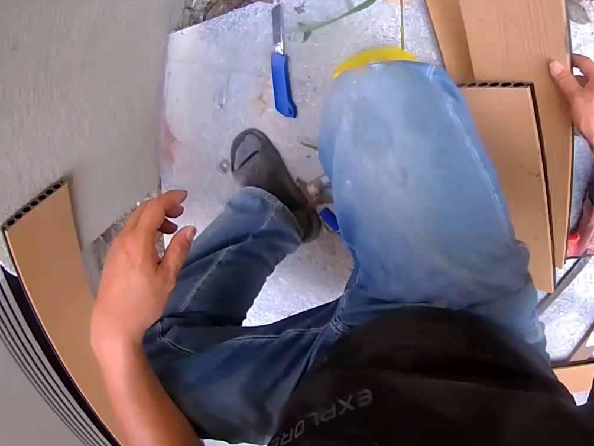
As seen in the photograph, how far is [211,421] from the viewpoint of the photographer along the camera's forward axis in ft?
1.308

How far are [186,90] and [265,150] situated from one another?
242 mm

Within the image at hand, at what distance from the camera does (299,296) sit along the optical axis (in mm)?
941

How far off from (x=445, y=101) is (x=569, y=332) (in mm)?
816

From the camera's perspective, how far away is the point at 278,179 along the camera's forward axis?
0.724 m

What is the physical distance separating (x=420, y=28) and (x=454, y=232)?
394 millimetres

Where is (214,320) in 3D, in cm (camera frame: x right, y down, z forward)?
(-12.3, 13.4, 50.1)

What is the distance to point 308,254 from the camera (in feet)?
2.824

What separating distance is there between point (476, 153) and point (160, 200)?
333mm

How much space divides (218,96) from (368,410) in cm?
65.8

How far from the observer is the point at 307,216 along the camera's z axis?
76.2 centimetres

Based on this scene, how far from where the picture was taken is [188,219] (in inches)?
35.74

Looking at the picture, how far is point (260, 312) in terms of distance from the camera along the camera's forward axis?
1.006m

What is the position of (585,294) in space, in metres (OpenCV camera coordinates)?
(0.698, 0.183, 0.685)

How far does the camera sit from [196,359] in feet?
1.367

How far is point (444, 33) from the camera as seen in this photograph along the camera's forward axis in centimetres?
46.9

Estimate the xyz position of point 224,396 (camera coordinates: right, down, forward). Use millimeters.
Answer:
(-100, 205, 409)
